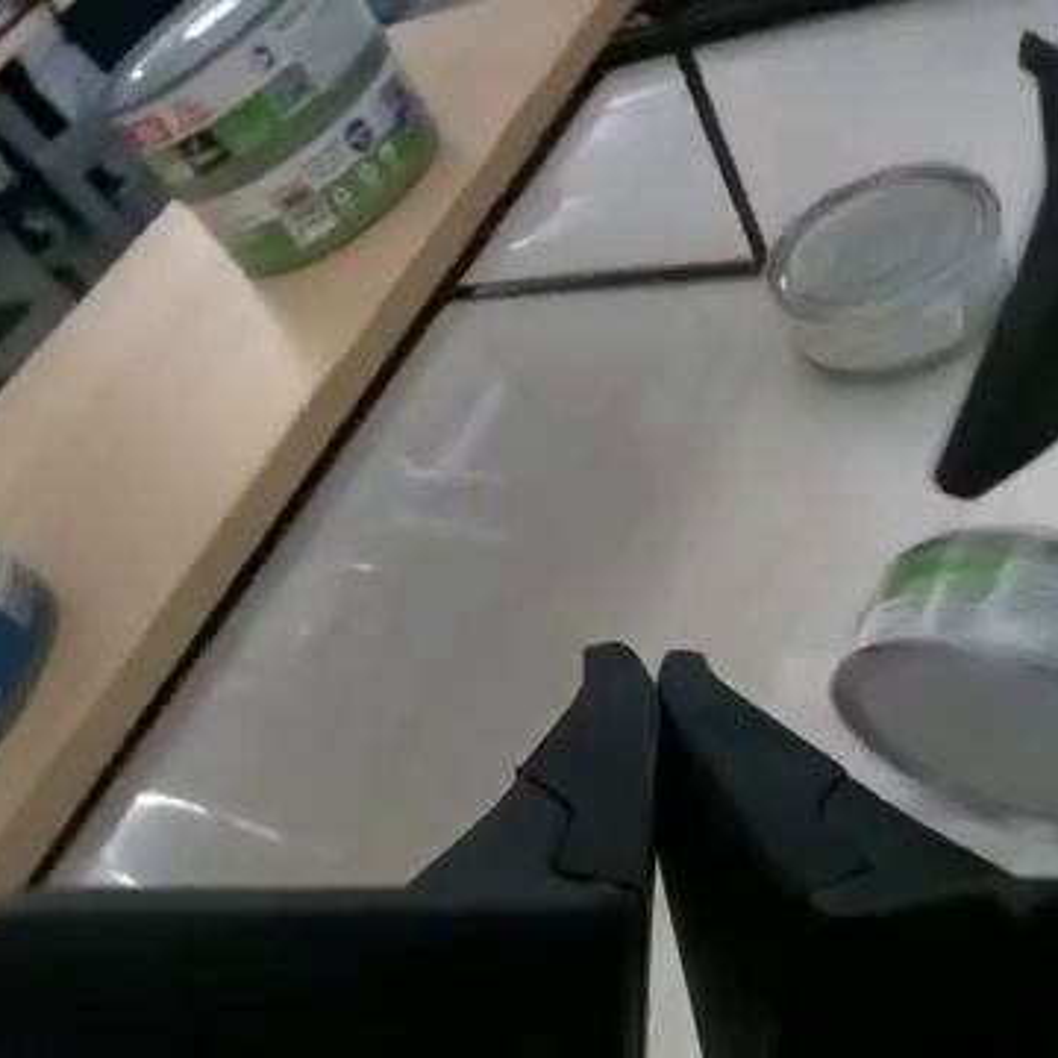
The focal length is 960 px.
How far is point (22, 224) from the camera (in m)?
3.505
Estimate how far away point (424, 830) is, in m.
0.339
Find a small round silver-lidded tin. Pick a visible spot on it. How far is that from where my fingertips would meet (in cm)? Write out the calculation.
Where the fingertips would meet: pixel (644, 704), depth ~ 11.0 cm
Small round silver-lidded tin: pixel (889, 268), depth ~ 35.4 cm
Forward = object depth - fingertip depth = 35.4 - 11.0 = 24.4 cm
Right of the fingertips ~ 11.4 cm
Down from the fingertips ~ -12.0 cm
Straight-line distance = sqrt(forward**2 + right**2 + down**2) = sqrt(24.4**2 + 11.4**2 + (-12.0)**2) = 29.5 cm
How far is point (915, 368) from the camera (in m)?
0.361
